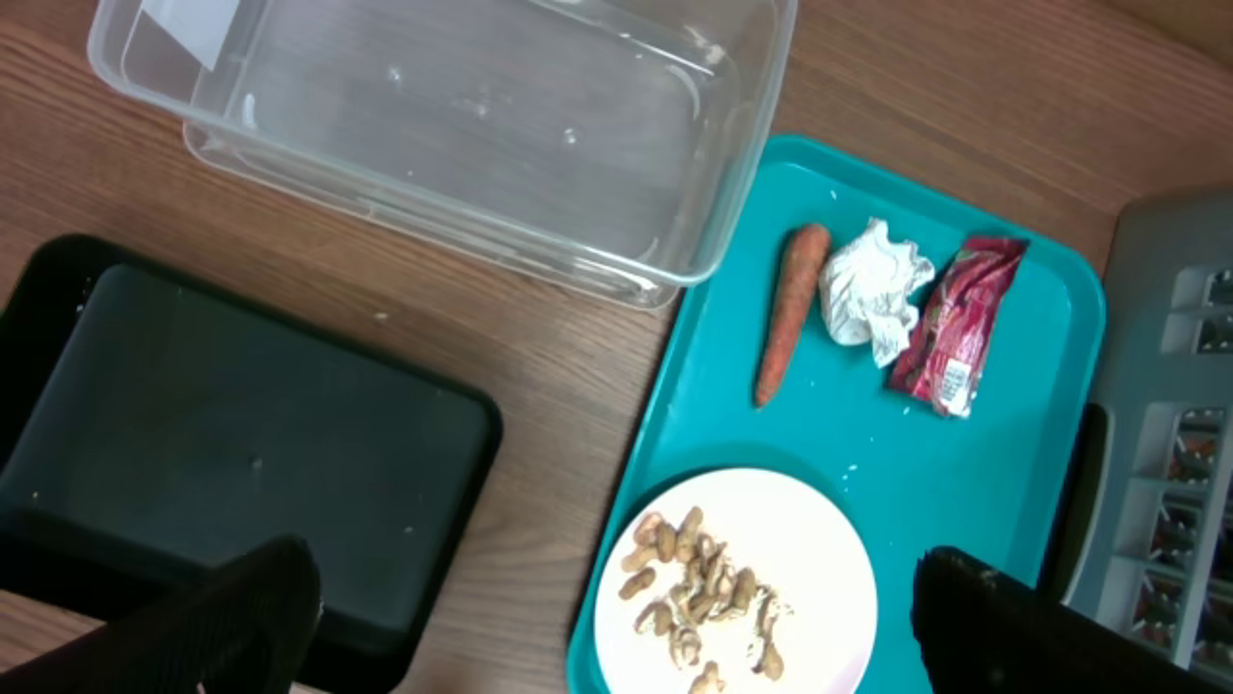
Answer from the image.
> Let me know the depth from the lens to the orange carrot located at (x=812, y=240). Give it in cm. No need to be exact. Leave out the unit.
41
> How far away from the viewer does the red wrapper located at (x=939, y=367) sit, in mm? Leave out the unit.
424
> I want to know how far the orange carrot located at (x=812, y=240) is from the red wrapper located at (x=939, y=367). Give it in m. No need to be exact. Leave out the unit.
0.12
